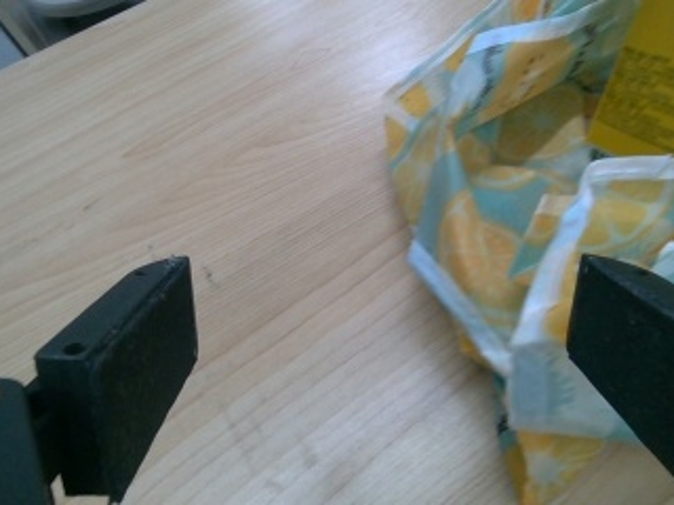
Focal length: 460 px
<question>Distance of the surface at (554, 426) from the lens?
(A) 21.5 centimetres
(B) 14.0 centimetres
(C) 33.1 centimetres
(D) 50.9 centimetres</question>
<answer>B</answer>
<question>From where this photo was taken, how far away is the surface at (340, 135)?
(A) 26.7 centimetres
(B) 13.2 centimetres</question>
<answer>A</answer>
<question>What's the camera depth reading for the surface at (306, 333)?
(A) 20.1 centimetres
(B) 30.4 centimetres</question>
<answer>A</answer>
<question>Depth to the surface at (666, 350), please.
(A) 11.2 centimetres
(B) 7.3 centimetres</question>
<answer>B</answer>
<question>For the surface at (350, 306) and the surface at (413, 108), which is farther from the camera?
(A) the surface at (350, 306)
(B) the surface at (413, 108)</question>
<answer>B</answer>
